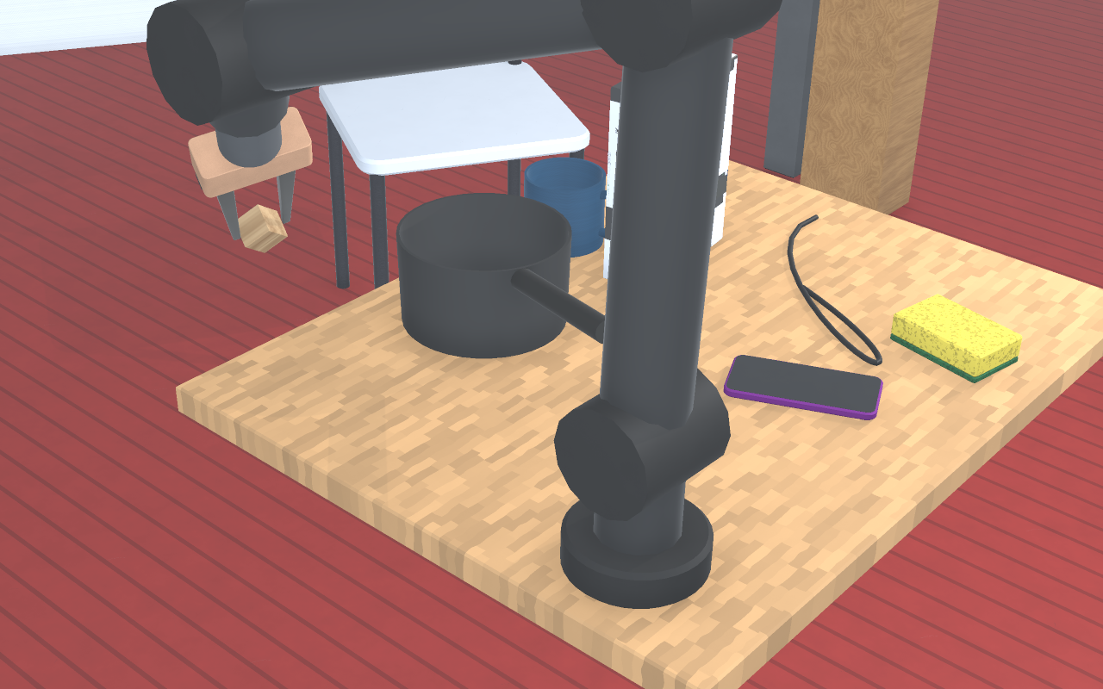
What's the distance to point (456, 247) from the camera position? 5.2 feet
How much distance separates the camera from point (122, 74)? 14.2 feet
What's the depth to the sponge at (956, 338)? 4.8 feet
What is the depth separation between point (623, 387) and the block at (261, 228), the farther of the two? 0.9 feet
